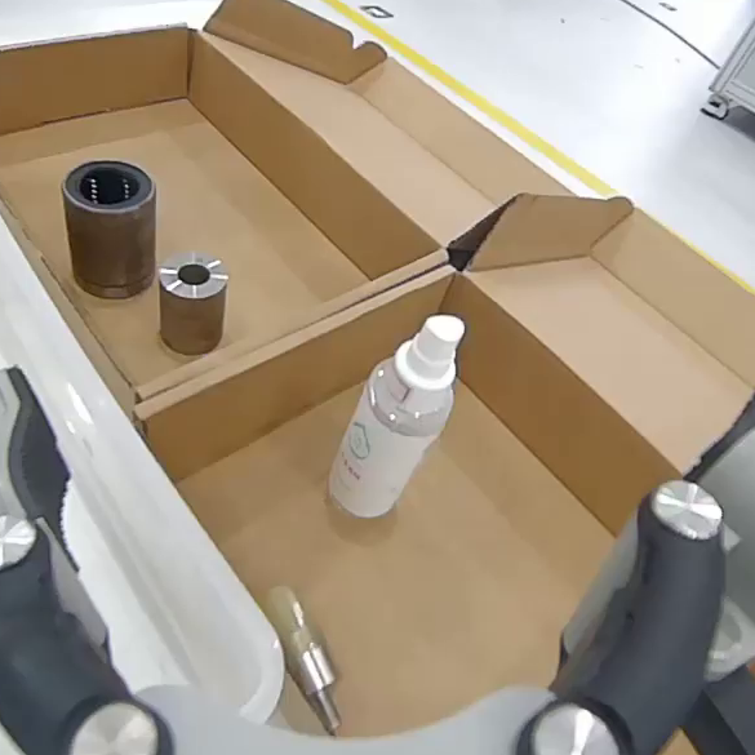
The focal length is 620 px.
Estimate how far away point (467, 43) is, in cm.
236.2
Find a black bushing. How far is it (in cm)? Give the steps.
Pixel: (110, 230)
Edge pixels: (109, 160), (109, 298)
Apparent size = 298 - 160 = 138 px
Actual size ~ 8.4 cm
Distance from the camera = focal length * actual size / apparent size = 620 * 8.4 / 138 = 37.7 cm
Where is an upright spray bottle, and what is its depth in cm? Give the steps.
Pixel: (394, 434)
Edge pixels: (362, 395), (439, 434)
Apparent size = sqrt((439 - 362)**2 + (434 - 395)**2) = 86 px
Actual size ~ 3.9 cm
Distance from the camera = focal length * actual size / apparent size = 620 * 3.9 / 86 = 28.1 cm
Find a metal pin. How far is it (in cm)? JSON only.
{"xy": [306, 658], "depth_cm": 26.9}
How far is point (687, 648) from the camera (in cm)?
6.9
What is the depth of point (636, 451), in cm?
33.3
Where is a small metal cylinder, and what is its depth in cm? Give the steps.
Pixel: (194, 306)
Edge pixels: (159, 305), (226, 305)
Apparent size = 226 - 159 = 67 px
Actual size ~ 3.7 cm
Distance from the camera = focal length * actual size / apparent size = 620 * 3.7 / 67 = 34.2 cm
